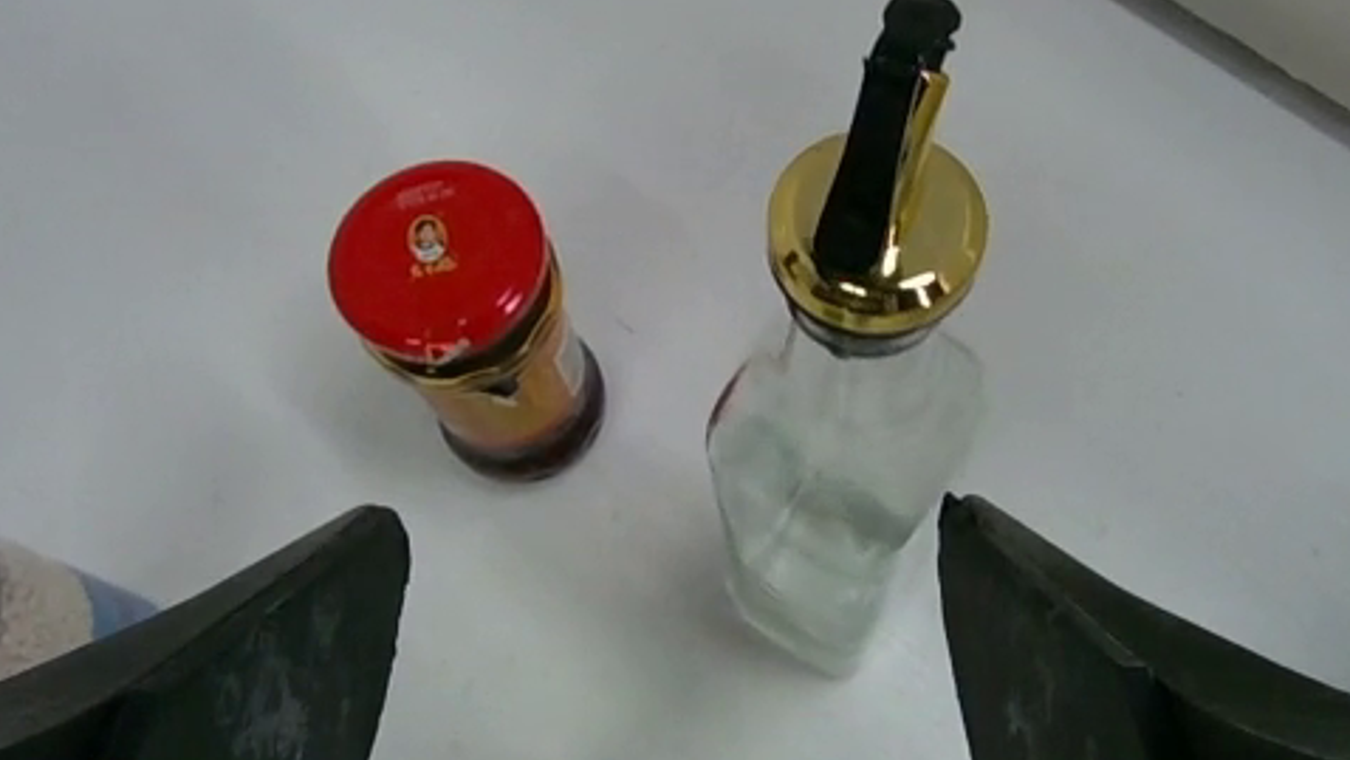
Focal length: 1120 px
Question: Could a parallel gripper set to 10 centimeters close around the red-lidded jar @ (441, 266)?
[a] Yes
[b] No
Answer: a

Question: What depth would a depth sensor at the camera report for the red-lidded jar @ (441, 266)?
[a] 128 centimeters
[b] 32 centimeters
[c] 65 centimeters
Answer: b

